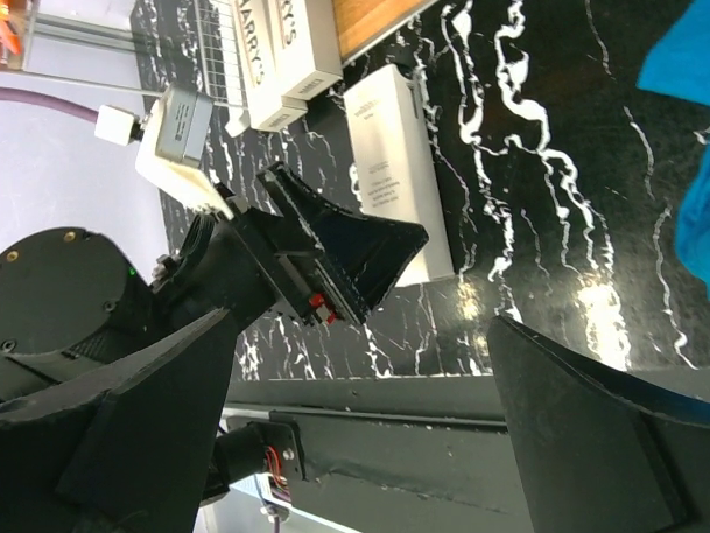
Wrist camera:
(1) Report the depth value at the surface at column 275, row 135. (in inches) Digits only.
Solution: 20.8
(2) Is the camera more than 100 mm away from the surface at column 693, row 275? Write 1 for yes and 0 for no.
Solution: 1
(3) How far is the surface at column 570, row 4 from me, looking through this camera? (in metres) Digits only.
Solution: 0.269
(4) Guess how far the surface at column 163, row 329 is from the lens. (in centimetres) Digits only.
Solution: 22.8
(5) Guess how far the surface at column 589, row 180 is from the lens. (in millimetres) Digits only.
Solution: 272
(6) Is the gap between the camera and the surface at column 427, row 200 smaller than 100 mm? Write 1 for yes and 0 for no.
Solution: 0
